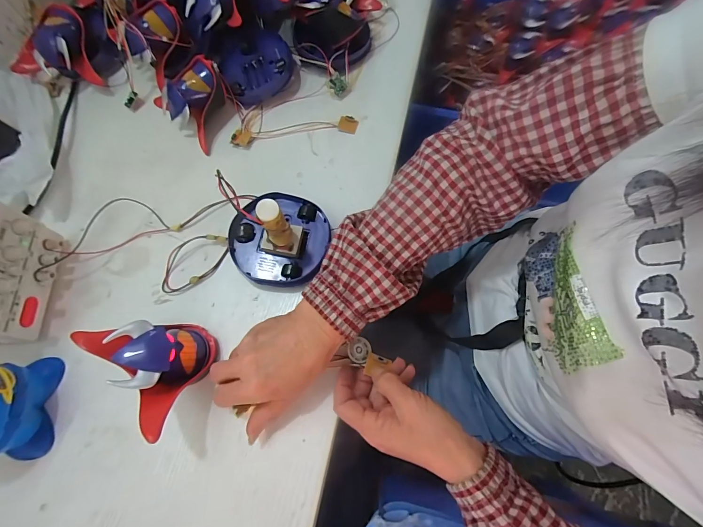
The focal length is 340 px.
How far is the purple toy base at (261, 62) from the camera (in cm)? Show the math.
Edge pixels: (251, 27), (251, 106)
Actual span ≈ 11.2 cm
Span in pixels = 106 − 27 = 79 px
Depth = focal length × actual span / span in pixels = 340 × 11.2 / 79 = 48.2 cm
